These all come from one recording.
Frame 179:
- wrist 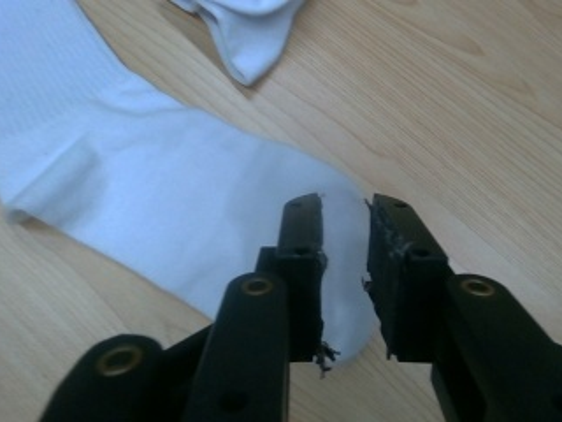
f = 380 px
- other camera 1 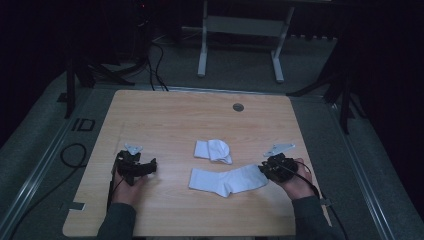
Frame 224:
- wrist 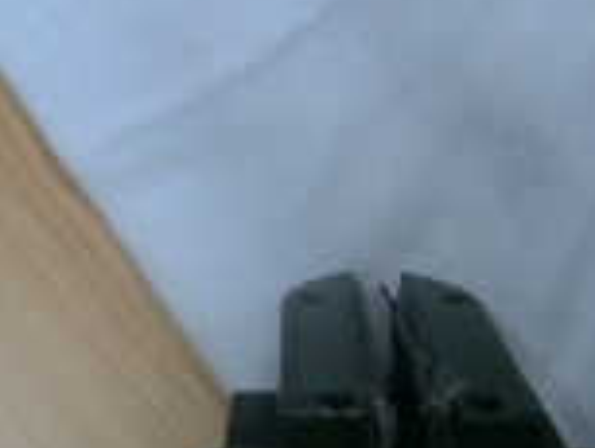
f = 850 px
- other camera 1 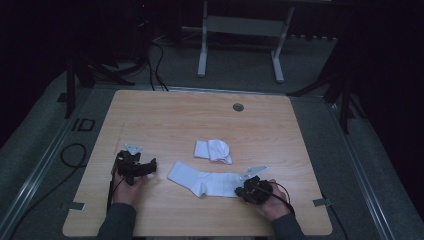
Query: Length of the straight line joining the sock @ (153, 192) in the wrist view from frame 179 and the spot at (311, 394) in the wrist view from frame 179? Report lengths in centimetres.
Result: 11.4 cm
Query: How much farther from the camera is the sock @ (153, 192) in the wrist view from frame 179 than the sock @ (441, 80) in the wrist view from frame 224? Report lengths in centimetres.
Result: 7.2 cm
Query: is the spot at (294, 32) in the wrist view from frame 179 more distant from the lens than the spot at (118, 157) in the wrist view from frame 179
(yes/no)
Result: yes
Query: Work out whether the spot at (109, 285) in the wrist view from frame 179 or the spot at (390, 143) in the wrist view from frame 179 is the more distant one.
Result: the spot at (390, 143) in the wrist view from frame 179
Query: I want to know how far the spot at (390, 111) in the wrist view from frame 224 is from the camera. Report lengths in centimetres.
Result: 10.9 cm
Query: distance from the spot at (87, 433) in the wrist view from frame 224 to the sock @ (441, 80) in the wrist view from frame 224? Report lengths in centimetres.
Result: 6.6 cm
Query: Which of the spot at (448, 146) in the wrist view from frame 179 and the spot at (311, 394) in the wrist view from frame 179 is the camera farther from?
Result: the spot at (448, 146) in the wrist view from frame 179
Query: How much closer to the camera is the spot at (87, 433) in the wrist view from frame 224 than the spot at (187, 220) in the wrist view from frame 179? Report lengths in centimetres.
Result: 6.5 cm
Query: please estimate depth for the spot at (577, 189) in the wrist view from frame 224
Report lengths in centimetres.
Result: 10.0 cm
